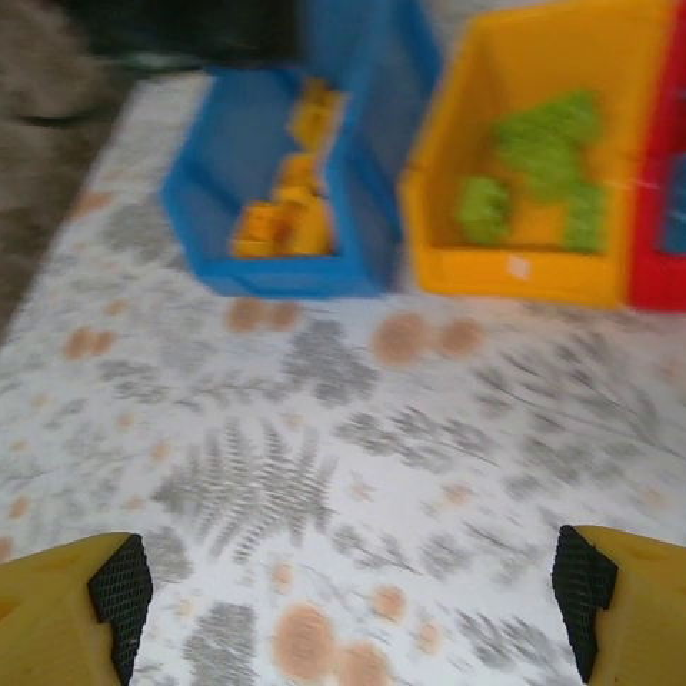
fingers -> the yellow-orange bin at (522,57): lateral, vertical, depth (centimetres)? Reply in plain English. Getting the fingertips onto the yellow-orange bin at (522,57) requires moving 11.9 cm to the right, 8.8 cm up and 34.0 cm forward.
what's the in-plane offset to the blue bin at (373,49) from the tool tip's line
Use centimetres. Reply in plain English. The in-plane displacement between the gripper axis and the blue bin at (373,49) amounts to 1.9 cm to the right and 9.1 cm up.
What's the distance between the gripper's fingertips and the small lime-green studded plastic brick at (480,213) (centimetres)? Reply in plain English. The distance from the fingertips to the small lime-green studded plastic brick at (480,213) is 29.0 cm.
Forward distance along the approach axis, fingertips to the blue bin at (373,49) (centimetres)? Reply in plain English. The gripper's remaining advance to be level with the blue bin at (373,49) is 31.0 cm.
